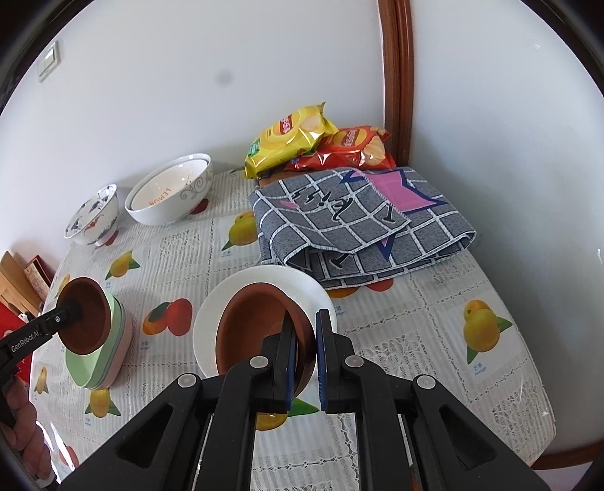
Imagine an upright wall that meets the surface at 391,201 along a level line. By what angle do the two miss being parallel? roughly 77°
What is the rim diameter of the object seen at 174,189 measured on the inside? roughly 189 mm
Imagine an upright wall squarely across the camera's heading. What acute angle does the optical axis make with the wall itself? roughly 44°
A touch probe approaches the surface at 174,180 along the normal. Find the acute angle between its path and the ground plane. roughly 38°
